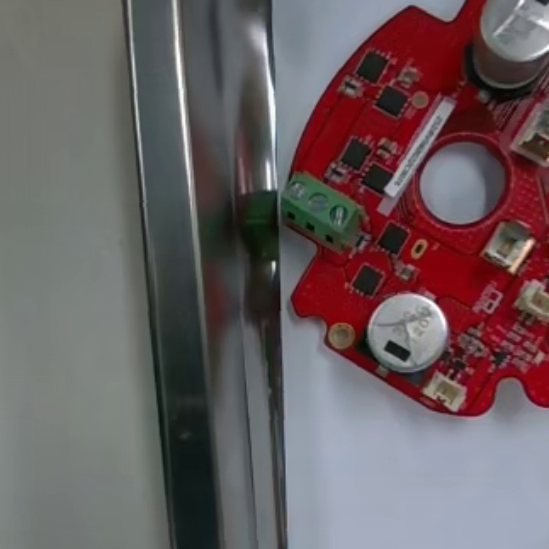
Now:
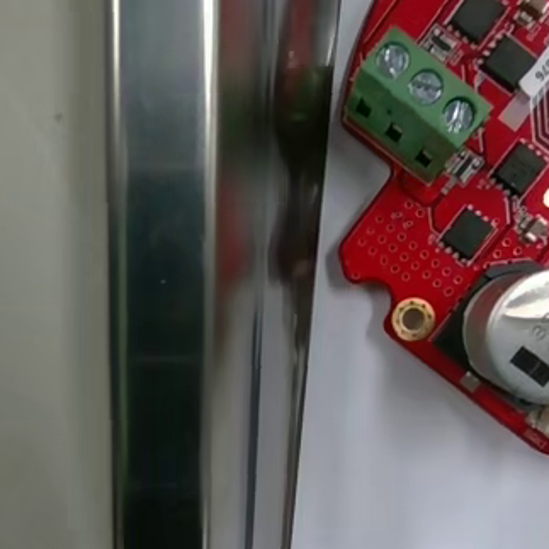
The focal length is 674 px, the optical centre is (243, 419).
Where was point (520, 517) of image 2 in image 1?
[440, 463]
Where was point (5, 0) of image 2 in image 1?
[86, 180]
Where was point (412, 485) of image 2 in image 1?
[361, 446]
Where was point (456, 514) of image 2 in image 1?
[395, 464]
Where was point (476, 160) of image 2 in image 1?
[366, 236]
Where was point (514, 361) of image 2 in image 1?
[386, 349]
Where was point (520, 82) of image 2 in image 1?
[385, 189]
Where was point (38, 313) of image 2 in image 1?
[114, 356]
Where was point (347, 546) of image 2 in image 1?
[323, 492]
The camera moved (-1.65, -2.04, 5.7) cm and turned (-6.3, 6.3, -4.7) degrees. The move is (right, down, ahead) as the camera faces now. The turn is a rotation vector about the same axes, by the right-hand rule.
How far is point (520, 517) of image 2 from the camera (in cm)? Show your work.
In image 1: (440, 463)
Lens distortion: small
Without the rotation = (440, 463) rotated by (6.3, -6.3, 4.7) degrees = (360, 401)
Disparity in x = 360 - 520 = -160 px
Pixels from centre = 360 - 243 = 117 px
Depth = (focal length * move right - pixels from centre * move ahead) / disparity = (674 * (-1.65) - 117 * 5.7) / (-160) = (-1112.1 - 666.9) / (-160) = -1779 / (-160) = 11.1 cm
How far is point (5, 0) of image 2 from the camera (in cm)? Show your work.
In image 1: (86, 180)
Lens distortion: too large to triangulate
Depth ≈ 8.9 cm
